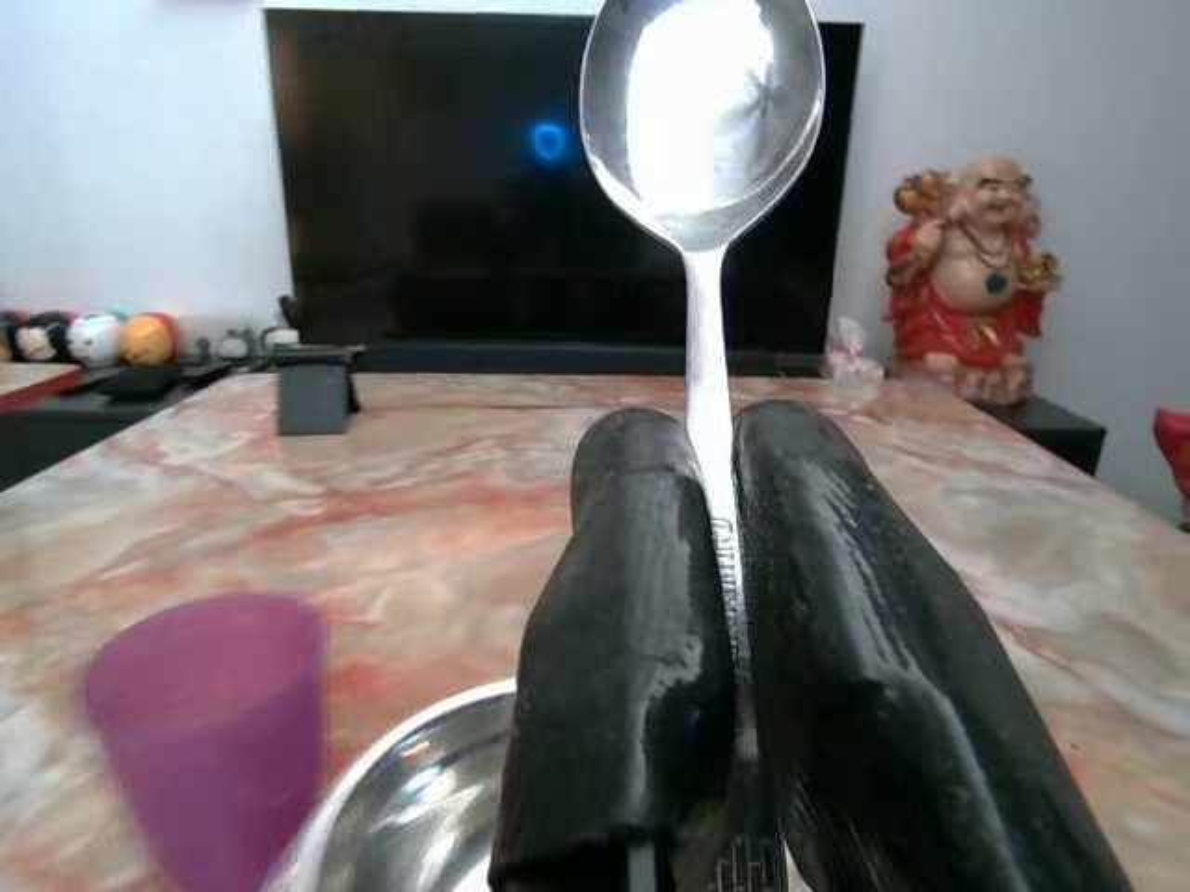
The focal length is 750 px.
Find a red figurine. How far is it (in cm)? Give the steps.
Pixel: (969, 270)
Opposite edges: (887, 282), (1055, 282)
Size in the image = 1055 - 887 = 168 px
True size ≈ 27.1 cm
Distance = focal length * true size / size in the image = 750 * 27.1 / 168 = 121.0 cm
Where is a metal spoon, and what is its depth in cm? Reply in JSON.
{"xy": [705, 112], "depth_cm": 12.5}
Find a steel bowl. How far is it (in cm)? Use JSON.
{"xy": [421, 811], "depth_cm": 21.1}
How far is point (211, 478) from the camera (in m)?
0.55
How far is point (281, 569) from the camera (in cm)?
41.4
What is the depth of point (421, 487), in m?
0.53
